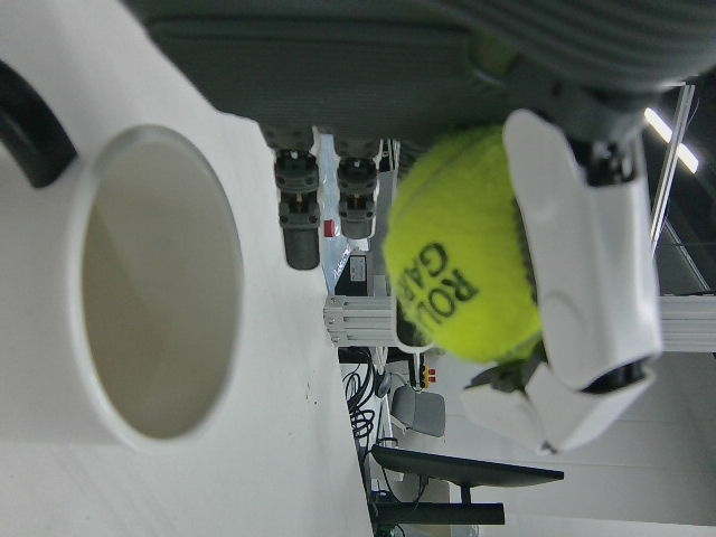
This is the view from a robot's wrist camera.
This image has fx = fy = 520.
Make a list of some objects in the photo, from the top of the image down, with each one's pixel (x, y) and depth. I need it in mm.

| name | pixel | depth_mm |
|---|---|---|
| white cup | [121, 275] | 204 |
| black monitor | [462, 472] | 925 |

